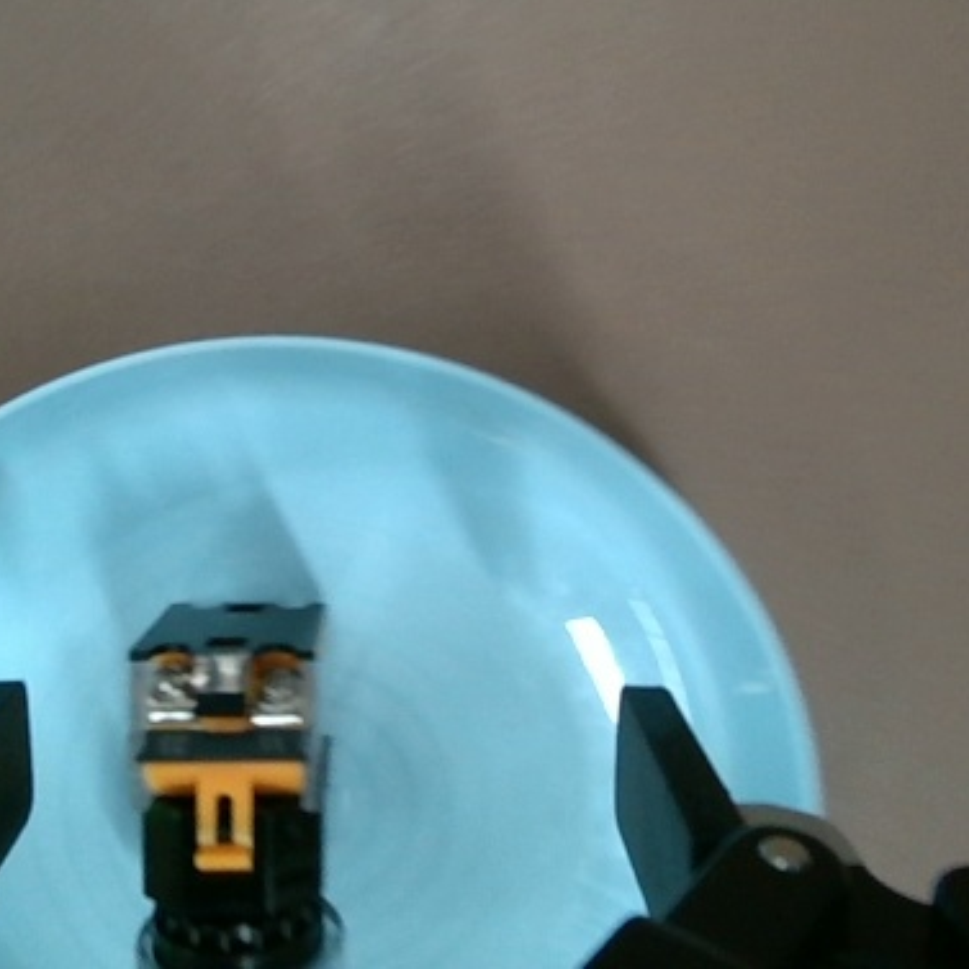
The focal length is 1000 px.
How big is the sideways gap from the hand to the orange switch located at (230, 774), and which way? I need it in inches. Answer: left 0.5
